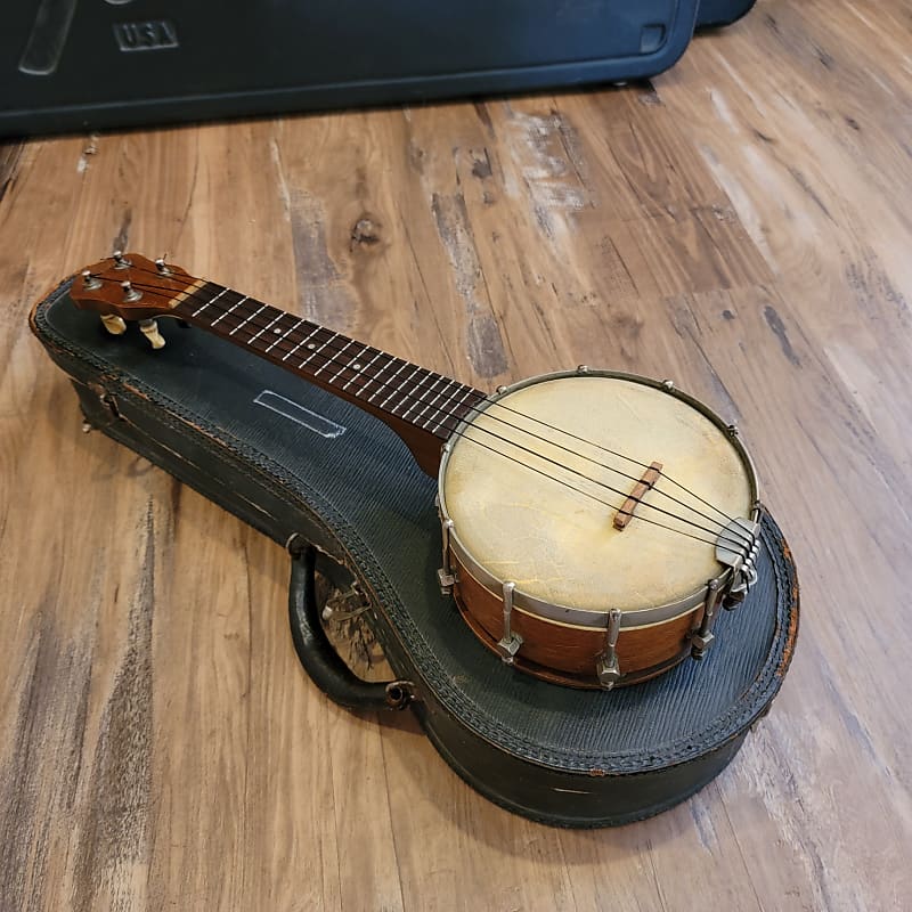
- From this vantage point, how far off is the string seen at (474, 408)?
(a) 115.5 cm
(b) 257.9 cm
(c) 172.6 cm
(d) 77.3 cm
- (d)
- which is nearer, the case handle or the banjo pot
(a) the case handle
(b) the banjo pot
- (b)
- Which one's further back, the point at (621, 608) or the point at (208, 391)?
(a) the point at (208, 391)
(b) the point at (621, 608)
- (a)
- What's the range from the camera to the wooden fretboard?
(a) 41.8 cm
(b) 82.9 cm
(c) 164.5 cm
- (b)
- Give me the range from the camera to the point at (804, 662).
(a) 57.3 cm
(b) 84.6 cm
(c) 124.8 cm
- (b)
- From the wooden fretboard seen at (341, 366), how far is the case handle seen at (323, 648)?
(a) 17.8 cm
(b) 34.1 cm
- (a)
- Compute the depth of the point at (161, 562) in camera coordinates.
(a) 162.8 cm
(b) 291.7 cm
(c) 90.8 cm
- (c)
